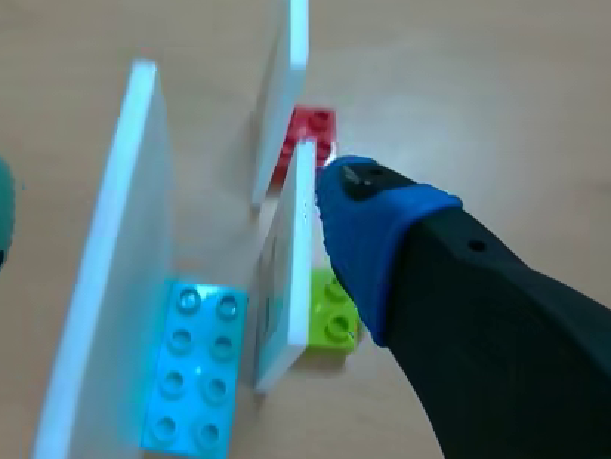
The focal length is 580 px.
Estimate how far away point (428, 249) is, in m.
0.10
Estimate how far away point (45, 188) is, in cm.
29.2
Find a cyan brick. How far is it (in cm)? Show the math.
Pixel: (197, 382)
Edge pixels: (183, 456), (204, 285)
Apparent size = √((204 − 183)² + (456 − 285)²) = 172 px
Physical size ≈ 6.6 cm
Depth = focal length × physical size / apparent size = 580 × 6.6 / 172 = 22.3 cm
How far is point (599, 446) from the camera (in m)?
0.06
